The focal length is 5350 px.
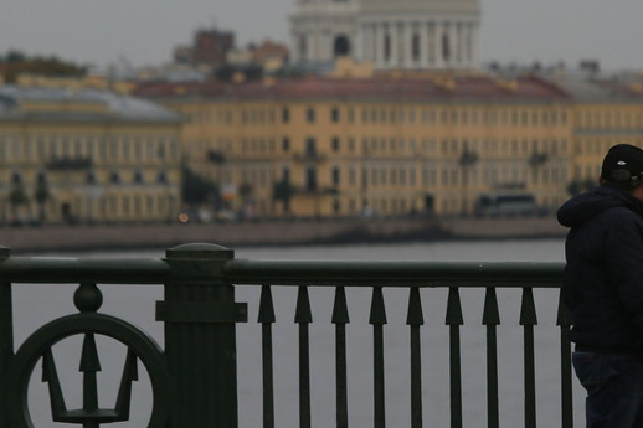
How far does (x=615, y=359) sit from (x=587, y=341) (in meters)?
0.09

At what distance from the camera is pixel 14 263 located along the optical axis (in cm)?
1178

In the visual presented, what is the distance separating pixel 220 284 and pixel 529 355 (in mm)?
706

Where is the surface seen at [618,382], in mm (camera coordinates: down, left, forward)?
(369, -649, 11686)

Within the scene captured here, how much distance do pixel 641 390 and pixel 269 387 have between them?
81 cm

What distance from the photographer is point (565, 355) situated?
1241cm

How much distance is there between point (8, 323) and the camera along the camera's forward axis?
1176 cm

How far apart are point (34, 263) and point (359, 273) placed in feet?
2.33

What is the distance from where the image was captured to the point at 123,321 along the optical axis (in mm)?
11506

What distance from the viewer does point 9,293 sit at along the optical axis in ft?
38.9

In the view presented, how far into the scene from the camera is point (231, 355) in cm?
1163

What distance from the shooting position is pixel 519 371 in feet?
246

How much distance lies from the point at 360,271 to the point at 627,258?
61 centimetres

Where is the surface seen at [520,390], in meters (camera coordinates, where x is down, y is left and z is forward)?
(2.15, -2.43, 65.16)

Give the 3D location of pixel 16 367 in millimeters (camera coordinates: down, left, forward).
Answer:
(336, 665, 11707)

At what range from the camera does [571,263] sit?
38.3ft

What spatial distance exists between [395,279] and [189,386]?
20.4 inches

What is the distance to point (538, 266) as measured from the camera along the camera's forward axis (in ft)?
38.5
